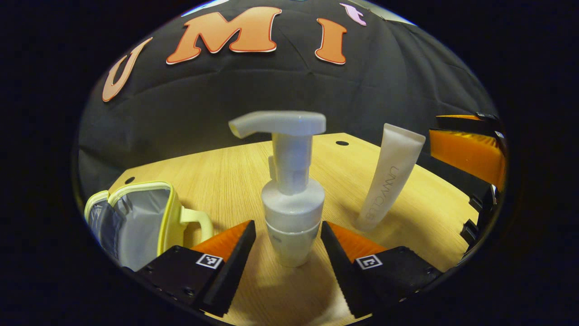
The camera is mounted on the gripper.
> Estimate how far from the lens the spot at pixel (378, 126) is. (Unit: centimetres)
76.2 cm
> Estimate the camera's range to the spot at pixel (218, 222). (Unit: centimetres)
20.7 cm
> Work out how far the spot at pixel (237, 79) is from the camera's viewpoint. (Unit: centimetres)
37.2 cm
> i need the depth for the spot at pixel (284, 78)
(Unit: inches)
16.7 in
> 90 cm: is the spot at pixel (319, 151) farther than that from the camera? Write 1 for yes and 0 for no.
0
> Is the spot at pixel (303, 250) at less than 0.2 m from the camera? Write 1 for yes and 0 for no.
1
